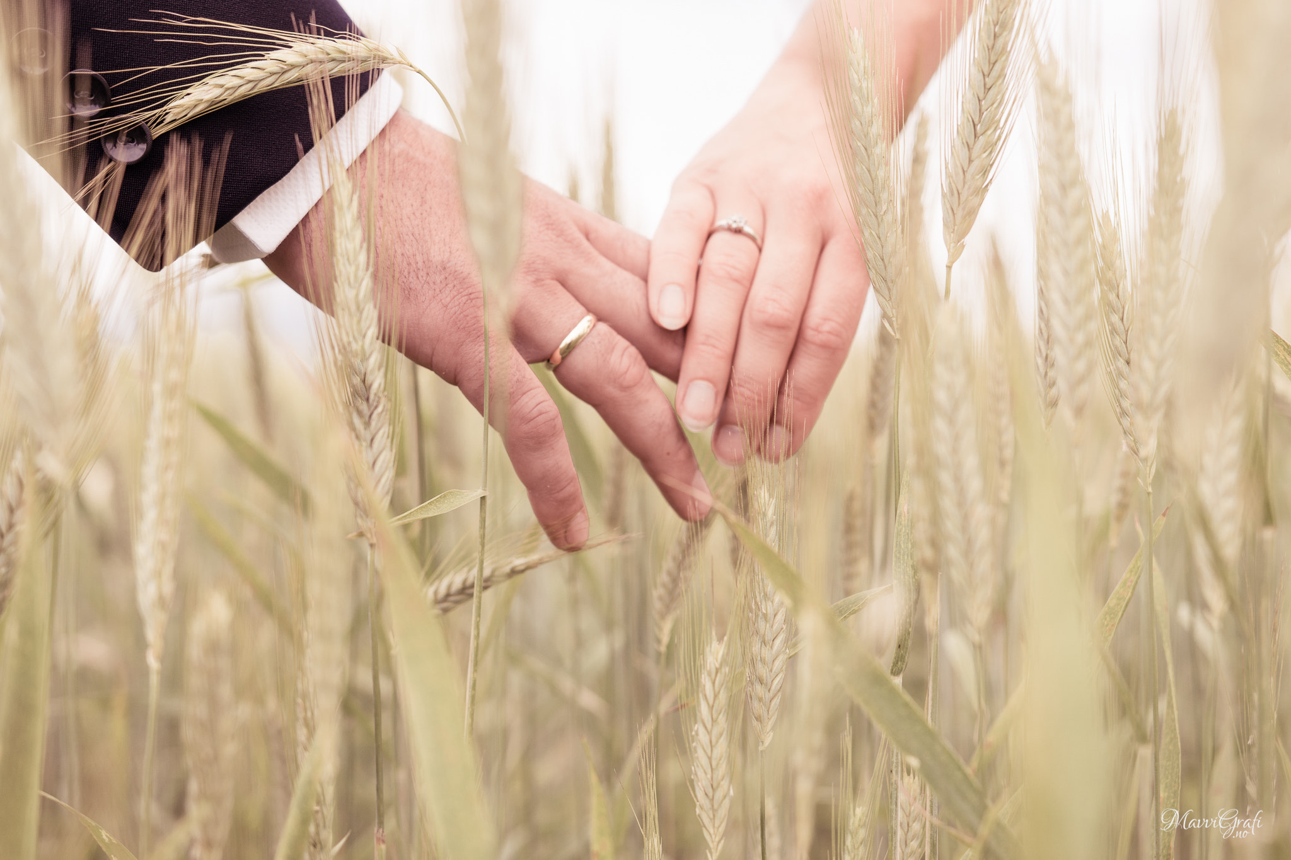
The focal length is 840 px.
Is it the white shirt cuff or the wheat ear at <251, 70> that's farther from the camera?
white shirt cuff
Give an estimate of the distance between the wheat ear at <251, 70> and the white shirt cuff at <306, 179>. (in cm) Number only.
7.2
